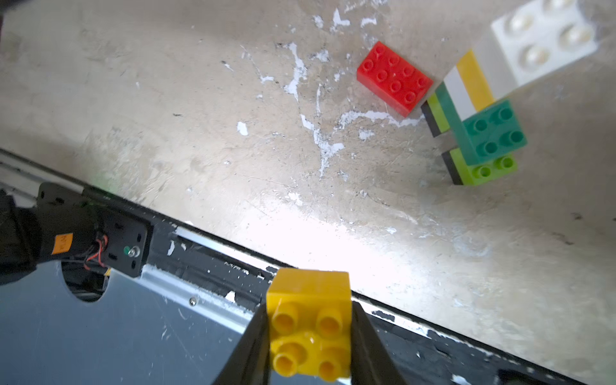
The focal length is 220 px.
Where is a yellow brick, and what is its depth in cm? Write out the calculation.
Pixel: (309, 295)
Edge pixels: (269, 323), (350, 326)
Size in pixels = sqrt((350 - 269)^2 + (326 - 323)^2) = 81 px
Actual size ≈ 2.9 cm
Depth = focal length * actual size / size in pixels = 220 * 2.9 / 81 = 7.9 cm
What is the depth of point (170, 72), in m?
0.28
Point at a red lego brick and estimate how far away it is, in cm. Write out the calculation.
Pixel: (398, 83)
Edge pixels: (365, 59), (420, 100)
Size in pixels = sqrt((420 - 365)^2 + (100 - 59)^2) = 69 px
Actual size ≈ 6.2 cm
Depth = focal length * actual size / size in pixels = 220 * 6.2 / 69 = 19.8 cm
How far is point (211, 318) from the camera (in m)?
0.27
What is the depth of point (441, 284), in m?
0.22
